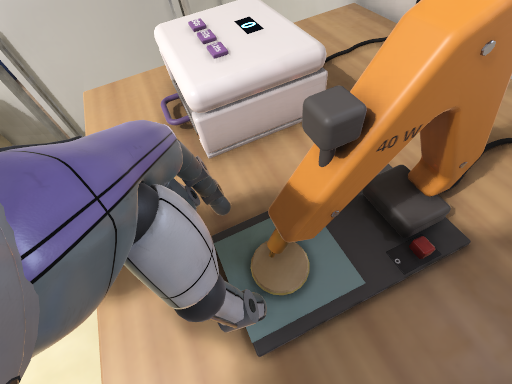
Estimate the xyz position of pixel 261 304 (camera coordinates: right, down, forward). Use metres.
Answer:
(0.003, 0.064, 0.152)

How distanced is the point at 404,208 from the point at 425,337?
0.10m

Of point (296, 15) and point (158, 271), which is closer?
point (158, 271)

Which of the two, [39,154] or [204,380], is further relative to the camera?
[204,380]

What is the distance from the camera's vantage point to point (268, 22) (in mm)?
329

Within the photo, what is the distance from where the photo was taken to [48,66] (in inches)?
52.48

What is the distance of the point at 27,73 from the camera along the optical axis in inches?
50.96

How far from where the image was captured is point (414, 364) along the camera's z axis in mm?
186

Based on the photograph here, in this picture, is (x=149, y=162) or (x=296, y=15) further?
(x=296, y=15)

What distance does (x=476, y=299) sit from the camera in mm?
206

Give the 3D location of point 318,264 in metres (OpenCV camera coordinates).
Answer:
(0.053, 0.062, 0.227)

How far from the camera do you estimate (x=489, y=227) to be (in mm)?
238

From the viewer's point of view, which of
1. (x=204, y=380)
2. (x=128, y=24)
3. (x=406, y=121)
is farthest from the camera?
(x=128, y=24)

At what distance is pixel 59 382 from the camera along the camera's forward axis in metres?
0.91

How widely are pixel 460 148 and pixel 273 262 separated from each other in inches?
6.12

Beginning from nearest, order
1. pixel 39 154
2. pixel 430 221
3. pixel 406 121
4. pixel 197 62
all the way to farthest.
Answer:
pixel 39 154 → pixel 406 121 → pixel 430 221 → pixel 197 62

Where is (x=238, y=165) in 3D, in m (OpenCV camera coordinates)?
(-0.021, -0.031, 0.316)

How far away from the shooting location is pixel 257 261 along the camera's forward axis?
226 mm

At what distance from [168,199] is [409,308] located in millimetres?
209

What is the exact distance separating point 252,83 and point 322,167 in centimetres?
17.0

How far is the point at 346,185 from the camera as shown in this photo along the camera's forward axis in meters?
0.14

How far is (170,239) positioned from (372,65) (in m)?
0.12

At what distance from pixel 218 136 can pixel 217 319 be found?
22.8cm
